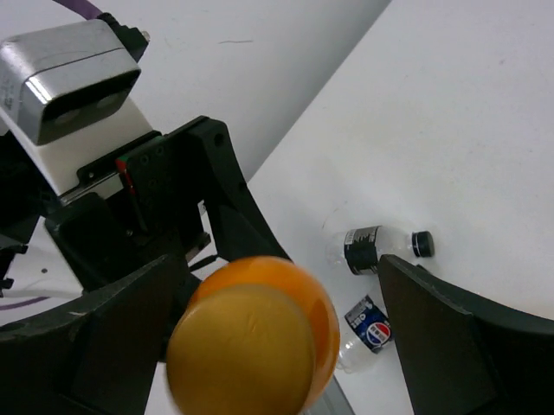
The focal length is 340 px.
Determine if the end effector, advanced 0.2 metres along its pointing direction, would still be short of the bottle located at <357, 250>. Format: JSON
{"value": false}
How far is the bottle located at <357, 250> laterally from where the fingertips are in meters? Roughly is fine. Format: JSON Positive means left.
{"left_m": -0.10}
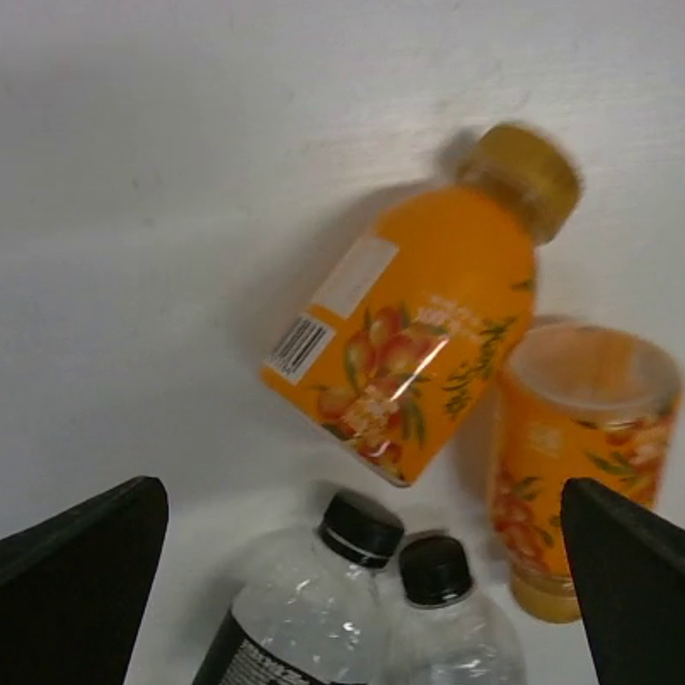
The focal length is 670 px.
Determine if the end effector, advanced 0.1 metres along its pointing direction, would still be short of the orange bottle located at <401, 341>. Format: JSON
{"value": false}
How far is the orange bottle located at <401, 341> laterally from where the fingertips are in meters? Roughly is fine. Format: JSON Count left as positive.
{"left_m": -0.01}
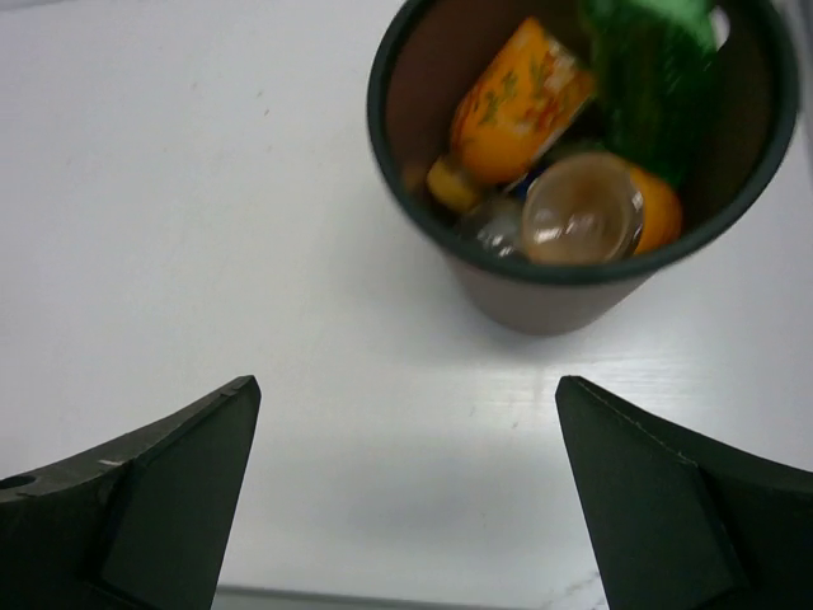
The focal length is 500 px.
Determine if the end effector, advanced 0.092 metres along its pointing direction, would still be short of the green bottle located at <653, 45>. Format: JSON
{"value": true}
How far is the green bottle laterally from where the fingertips are in meters? Roughly is fine. Format: JSON Positive means left.
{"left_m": -0.14}
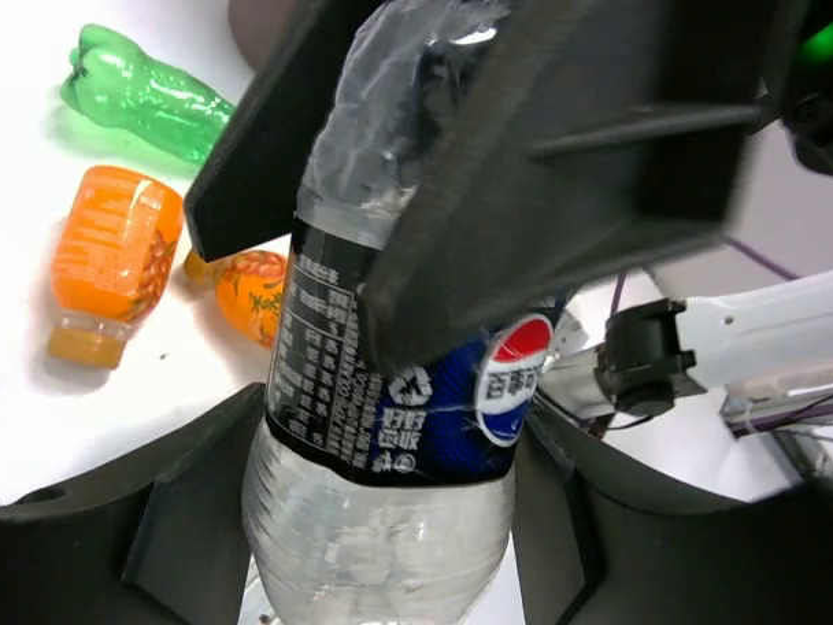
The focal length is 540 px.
Determine if the end effector, advanced 0.4 metres along its pointing direction, would still be short of the green bottle located at <125, 89>. Format: JSON
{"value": false}
How far is the green bottle located at <125, 89> laterally from where the fingertips are in meters? Roughly is fine. Format: JSON Count left as positive.
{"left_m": 0.18}
